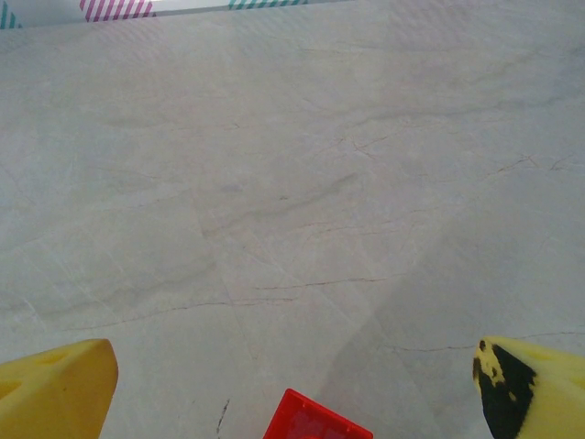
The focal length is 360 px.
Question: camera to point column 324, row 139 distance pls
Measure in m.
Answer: The depth is 0.238 meters.

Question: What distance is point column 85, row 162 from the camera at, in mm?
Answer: Point column 85, row 162 sits about 250 millimeters away.

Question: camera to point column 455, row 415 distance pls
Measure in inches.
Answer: 5.3 inches, roughly.

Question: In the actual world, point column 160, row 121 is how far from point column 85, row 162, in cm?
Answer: roughly 6.1 centimeters

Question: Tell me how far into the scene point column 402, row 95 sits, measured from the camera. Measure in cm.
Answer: Point column 402, row 95 sits about 25.9 centimeters away.

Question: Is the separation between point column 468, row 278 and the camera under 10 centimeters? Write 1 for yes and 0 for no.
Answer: 0

